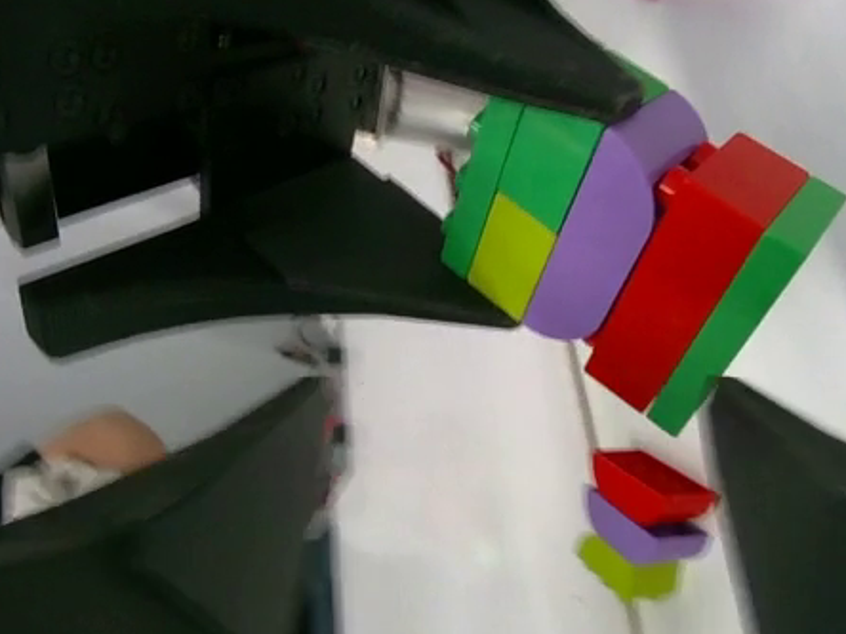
Operator: If the gripper stays put, does the lego block at (606,229) need to shift left to align with it? Yes or no?
Robot: Yes.
Operator: If the goal is to move the gripper toward the purple brick at (679,539), is the correct sideways direction left or right?
Robot: Right.
Operator: In camera terms, the target is the lego block at (606,229): what left/right, up/down and forward/back move should the red lego at (650,492) make to get there?
Robot: 1.5 inches to the left, 4.2 inches up, 7.0 inches back.
